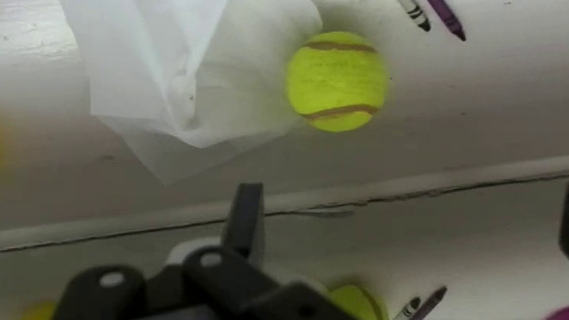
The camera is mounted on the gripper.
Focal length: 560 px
Quick one: in the image, is the white crumpled tissue right of the tennis ball or left of it?
Answer: Left.
Is the tennis ball less than 80 millimetres wide from edge to edge?
Answer: Yes.
Considering only the vertical axis of the image, is the tennis ball down or up from the white crumpled tissue?
Answer: Down.
